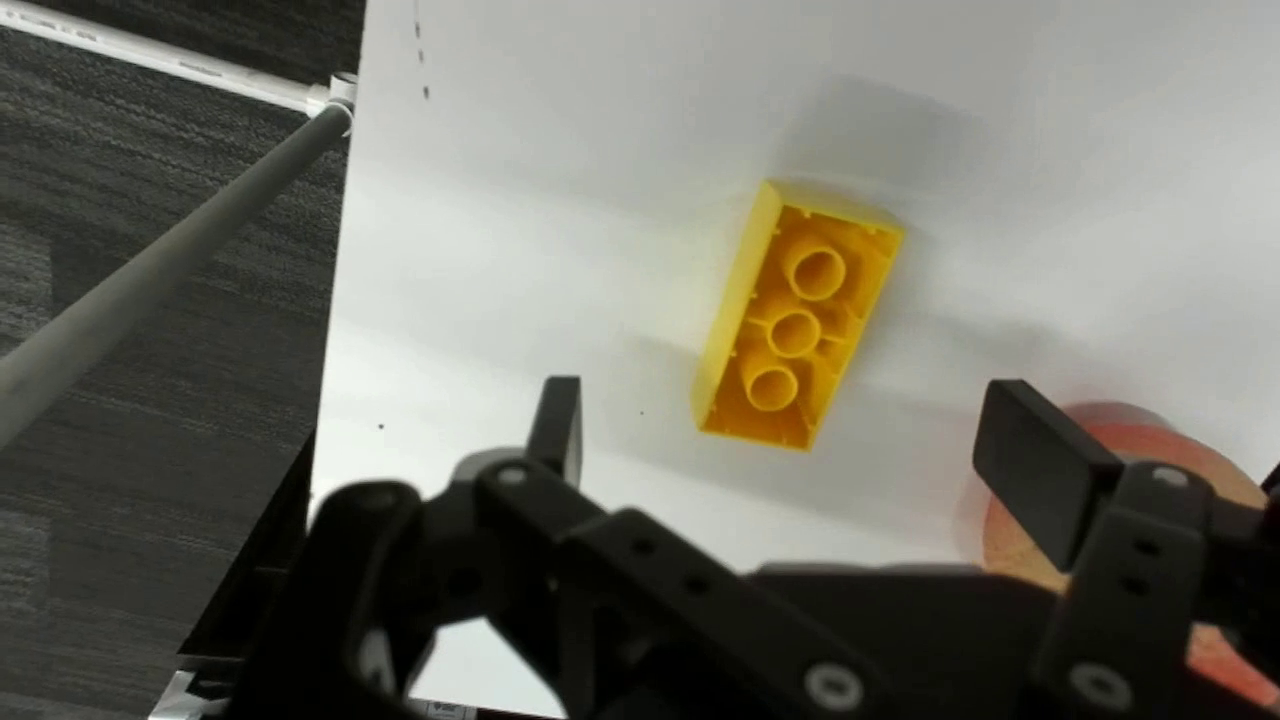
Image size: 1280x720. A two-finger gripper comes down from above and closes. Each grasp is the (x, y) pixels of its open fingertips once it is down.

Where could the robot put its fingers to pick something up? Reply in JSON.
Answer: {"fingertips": [[683, 285], [877, 331]]}

